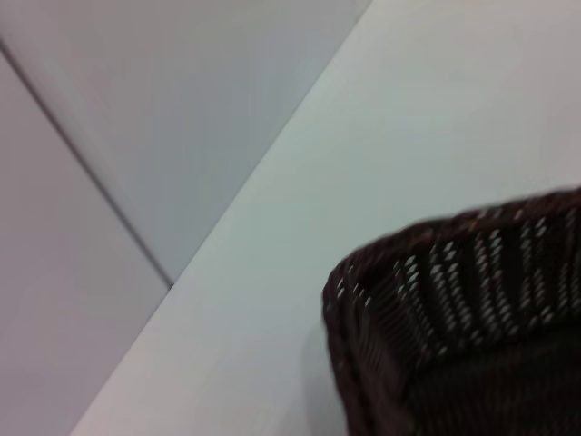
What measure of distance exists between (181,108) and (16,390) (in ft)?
0.780

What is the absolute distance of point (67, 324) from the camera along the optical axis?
40.0 cm

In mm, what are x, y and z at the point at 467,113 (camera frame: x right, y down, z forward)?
(180, -104, 546)

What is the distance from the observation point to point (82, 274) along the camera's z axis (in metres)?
0.401

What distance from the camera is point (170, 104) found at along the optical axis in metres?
0.436

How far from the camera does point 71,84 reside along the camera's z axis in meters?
0.353

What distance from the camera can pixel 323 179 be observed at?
1.742 ft

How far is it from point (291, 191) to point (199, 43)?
161 millimetres

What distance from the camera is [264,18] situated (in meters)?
0.520

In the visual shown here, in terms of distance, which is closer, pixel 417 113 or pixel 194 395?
pixel 194 395

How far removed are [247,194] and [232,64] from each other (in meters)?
0.126

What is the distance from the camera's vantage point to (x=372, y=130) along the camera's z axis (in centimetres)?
56.1

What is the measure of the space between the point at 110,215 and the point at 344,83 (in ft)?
1.074

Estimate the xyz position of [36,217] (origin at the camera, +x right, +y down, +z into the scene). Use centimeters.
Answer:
(-15.8, -0.2, 35.5)

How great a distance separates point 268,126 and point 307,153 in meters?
0.050

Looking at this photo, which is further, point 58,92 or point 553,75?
point 553,75

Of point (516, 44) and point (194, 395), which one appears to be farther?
point (516, 44)

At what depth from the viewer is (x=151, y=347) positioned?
17.96 inches

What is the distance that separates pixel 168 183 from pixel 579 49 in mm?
431

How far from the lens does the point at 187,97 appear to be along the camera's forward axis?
0.452 metres

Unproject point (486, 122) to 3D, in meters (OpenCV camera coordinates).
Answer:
(0.193, -0.094, 0.533)
